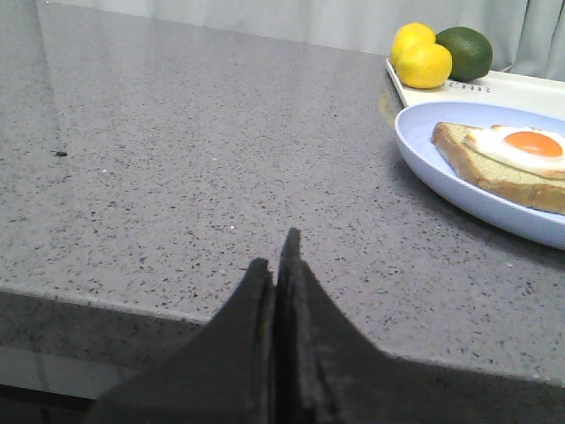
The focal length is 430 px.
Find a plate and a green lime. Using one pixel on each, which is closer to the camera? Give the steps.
Plate: pixel (536, 225), depth ~ 24.2 cm
Green lime: pixel (470, 48), depth ~ 58.7 cm
Comparison: 24.2 < 58.7
Answer: plate
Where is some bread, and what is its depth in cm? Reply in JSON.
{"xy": [531, 190], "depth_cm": 29.1}
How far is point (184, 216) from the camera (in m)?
0.25
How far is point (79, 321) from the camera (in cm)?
18.9
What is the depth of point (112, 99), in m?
0.40
